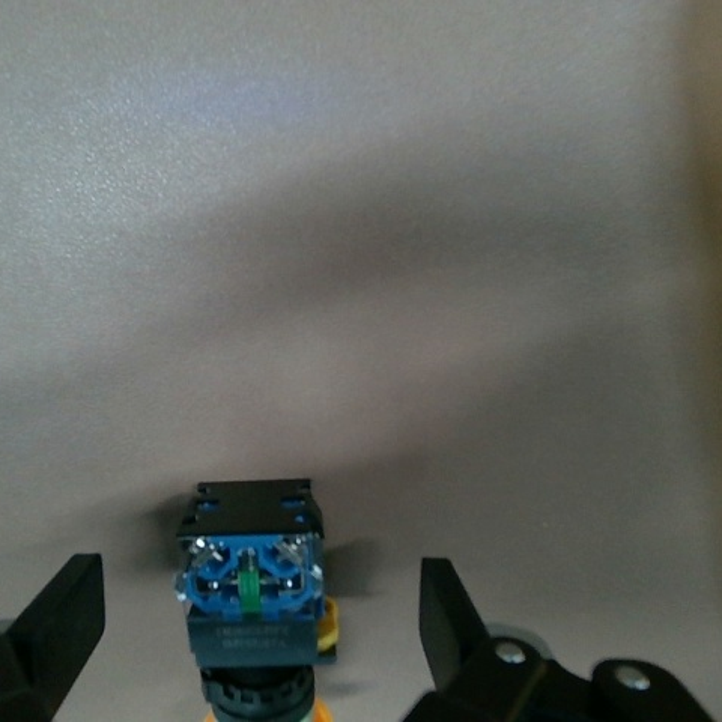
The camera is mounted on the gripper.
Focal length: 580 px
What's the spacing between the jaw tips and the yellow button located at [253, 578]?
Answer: Something like 2.8 centimetres.
